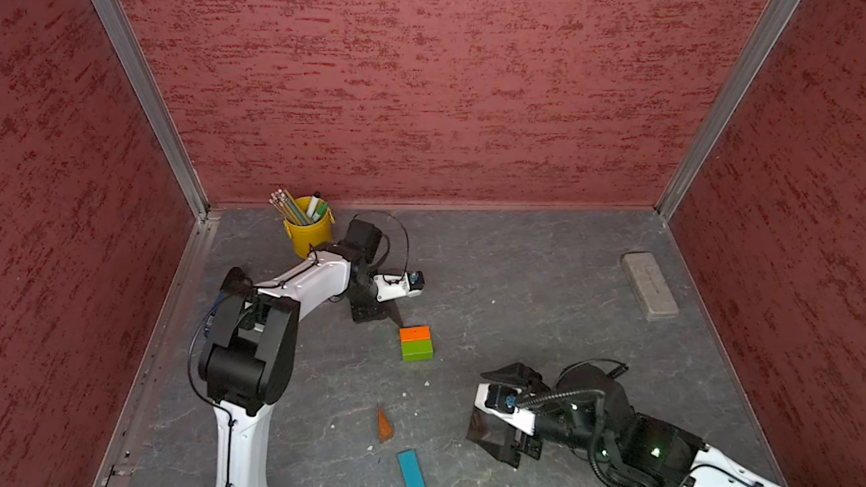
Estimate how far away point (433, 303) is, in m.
1.05
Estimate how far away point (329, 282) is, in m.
0.70
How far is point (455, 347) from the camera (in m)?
0.99
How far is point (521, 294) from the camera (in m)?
1.08
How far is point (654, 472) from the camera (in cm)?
54.0
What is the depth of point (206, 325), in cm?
97.7
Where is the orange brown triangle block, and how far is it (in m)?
(386, 430), 0.853 m
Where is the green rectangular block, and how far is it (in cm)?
(411, 352), 94.3 cm
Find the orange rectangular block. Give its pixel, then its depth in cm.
(412, 333), 97.7 cm
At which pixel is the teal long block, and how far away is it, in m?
(410, 463), 0.834 m
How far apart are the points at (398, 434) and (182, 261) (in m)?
0.69
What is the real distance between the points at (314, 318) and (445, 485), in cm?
42.0
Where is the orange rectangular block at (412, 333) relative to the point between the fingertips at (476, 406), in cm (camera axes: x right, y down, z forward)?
-9.7, -7.2, 23.8
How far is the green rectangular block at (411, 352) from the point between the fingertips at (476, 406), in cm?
23.0
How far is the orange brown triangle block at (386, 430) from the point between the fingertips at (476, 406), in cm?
19.9
